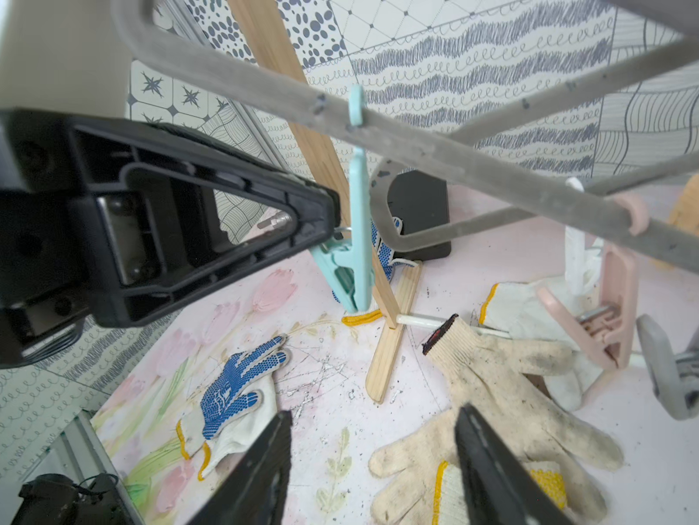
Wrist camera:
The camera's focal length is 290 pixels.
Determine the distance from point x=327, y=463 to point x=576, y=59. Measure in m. They're about 0.613 m apart.
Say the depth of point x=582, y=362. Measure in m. Roughly 0.301 m from the viewpoint.
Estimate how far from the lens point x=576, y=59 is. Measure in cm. Looks like 38.3 cm.
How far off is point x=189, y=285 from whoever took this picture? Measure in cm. About 11.2 cm.
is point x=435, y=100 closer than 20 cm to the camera No.
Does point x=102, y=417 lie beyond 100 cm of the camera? No.
